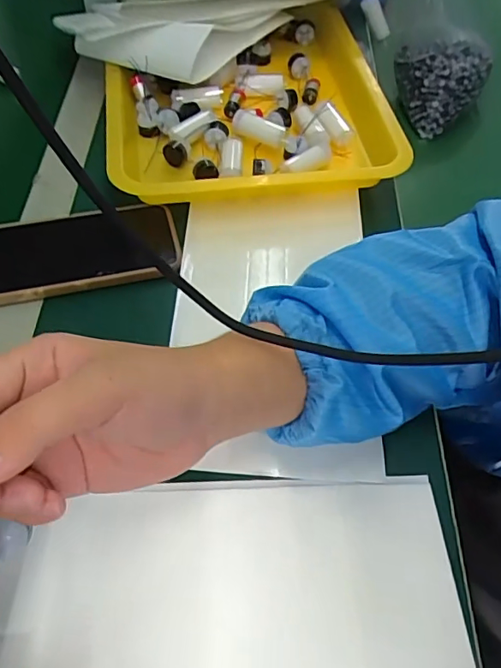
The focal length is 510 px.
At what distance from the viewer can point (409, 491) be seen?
32.8cm

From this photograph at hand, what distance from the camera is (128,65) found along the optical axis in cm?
52.1

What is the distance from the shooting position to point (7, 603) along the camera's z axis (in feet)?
0.908

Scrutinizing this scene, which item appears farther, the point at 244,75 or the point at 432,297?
the point at 244,75

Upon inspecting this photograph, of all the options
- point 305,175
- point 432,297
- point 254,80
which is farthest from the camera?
point 254,80

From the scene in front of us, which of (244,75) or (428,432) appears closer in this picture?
(428,432)

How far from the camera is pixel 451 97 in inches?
70.85

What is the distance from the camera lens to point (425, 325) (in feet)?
1.013

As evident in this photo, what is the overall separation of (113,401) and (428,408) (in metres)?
0.225

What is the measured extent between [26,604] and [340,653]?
0.581 ft

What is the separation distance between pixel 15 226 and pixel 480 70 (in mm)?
1929

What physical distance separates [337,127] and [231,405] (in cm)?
33.0

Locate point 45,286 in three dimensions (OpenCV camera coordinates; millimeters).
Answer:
(-159, -37, 395)

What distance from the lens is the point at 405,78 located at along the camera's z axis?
1803 mm

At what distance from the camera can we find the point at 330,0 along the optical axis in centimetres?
58.2

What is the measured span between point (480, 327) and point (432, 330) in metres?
0.032

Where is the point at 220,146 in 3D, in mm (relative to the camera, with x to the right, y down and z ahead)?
(-28, -174, 485)

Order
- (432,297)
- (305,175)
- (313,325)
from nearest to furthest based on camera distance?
(313,325)
(432,297)
(305,175)

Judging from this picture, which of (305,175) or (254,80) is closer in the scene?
(305,175)

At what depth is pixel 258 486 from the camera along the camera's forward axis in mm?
323

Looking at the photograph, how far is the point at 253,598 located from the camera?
0.978ft

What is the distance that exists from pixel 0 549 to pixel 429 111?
194.9cm

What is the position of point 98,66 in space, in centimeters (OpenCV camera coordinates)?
(-16.6, -29.0, 56.5)
